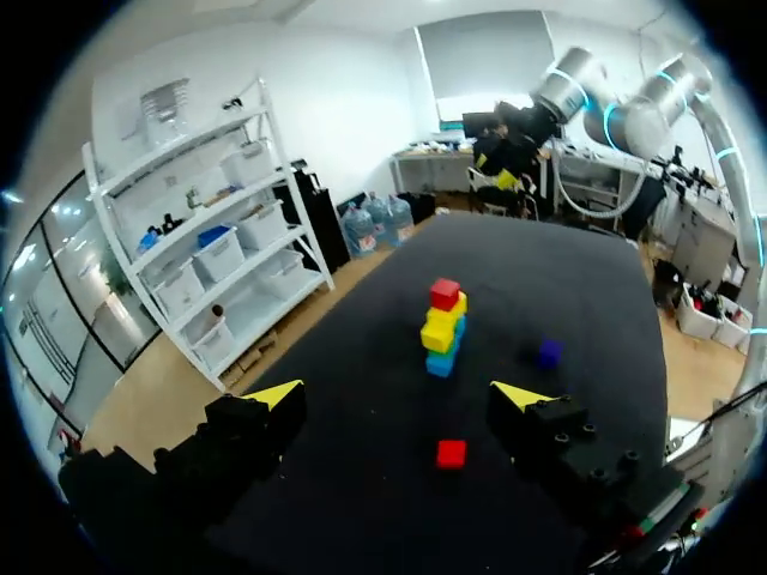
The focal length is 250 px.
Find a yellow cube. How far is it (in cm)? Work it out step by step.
Pixel: (438, 334)
Edges: (432, 350), (442, 321)
Span in the image = sqrt((442 - 432)**2 + (350 - 321)**2) = 31 px
True span ~ 4.0 cm
Depth = focal length * true span / span in the image = 250 * 4.0 / 31 = 32.3 cm
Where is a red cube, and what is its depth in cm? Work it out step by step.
Pixel: (446, 290)
Edges: (442, 309), (446, 279)
Span in the image = sqrt((446 - 442)**2 + (309 - 279)**2) = 30 px
True span ~ 4.1 cm
Depth = focal length * true span / span in the image = 250 * 4.1 / 30 = 34.2 cm
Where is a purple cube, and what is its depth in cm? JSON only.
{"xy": [549, 353], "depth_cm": 30.3}
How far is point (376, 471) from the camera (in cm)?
25.7
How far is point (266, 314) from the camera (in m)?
1.48
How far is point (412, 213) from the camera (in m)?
2.27
